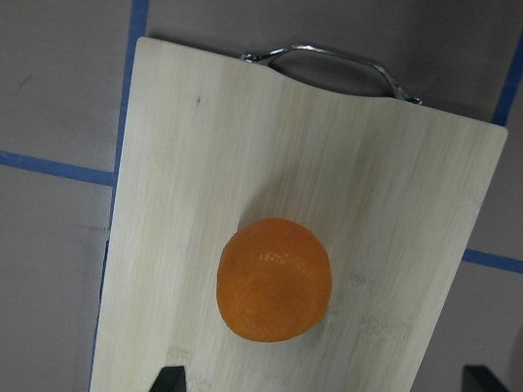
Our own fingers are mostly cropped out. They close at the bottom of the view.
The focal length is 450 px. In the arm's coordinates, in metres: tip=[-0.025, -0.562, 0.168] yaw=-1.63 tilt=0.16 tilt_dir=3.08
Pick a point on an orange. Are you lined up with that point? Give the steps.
Orange: pixel (275, 276)
Spot straight below the gripper: (308, 275)
Gap right in the picture ≈ -0.018 m
Gap up in the picture ≈ 0.001 m
Picture right, in the arm's axes = (cos(yaw), sin(yaw)) = (cos(-1.63), sin(-1.63)) = (-0.059, -0.998)
Picture up, in the arm's axes = (-sin(yaw), cos(yaw)) = (0.998, -0.059)
Move = gap right × picture right + gap up × picture up = -0.018 × (-0.059, -0.998) + 0.001 × (0.998, -0.059) = (0.002, 0.018) m
Target = tip + move = (-0.025, -0.562) + (0.002, 0.018) = (-0.023, -0.544) m
Length of the move = √(0.002² + 0.018²) = 0.018 m
Lined up (within 0.02 m)? 0.018 < 0.02, so yes
